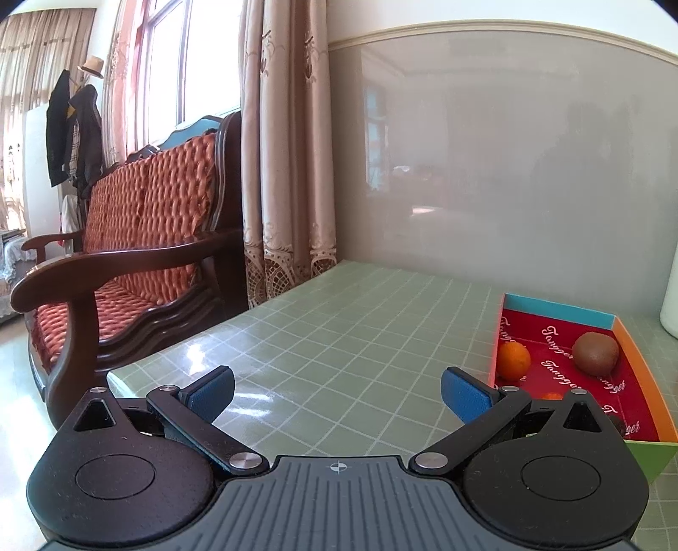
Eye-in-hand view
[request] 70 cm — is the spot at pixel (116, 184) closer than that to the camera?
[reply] no
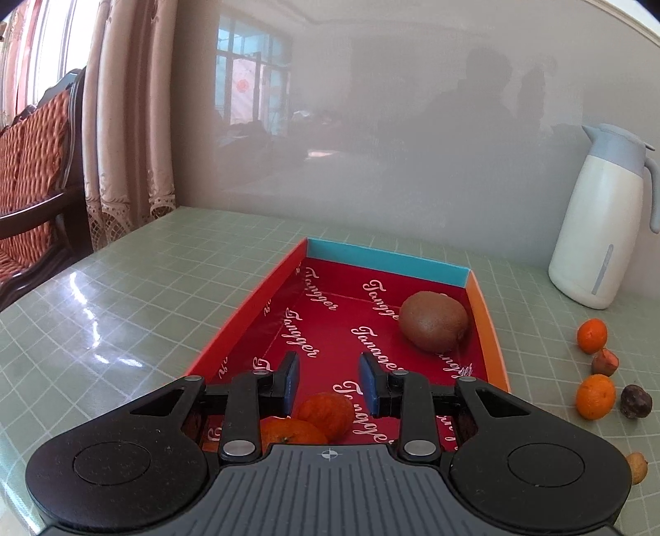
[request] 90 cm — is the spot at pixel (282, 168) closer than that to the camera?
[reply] yes
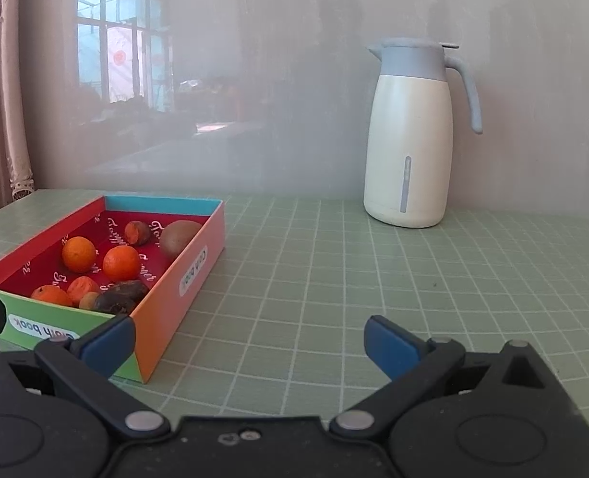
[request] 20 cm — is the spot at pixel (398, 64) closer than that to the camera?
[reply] no
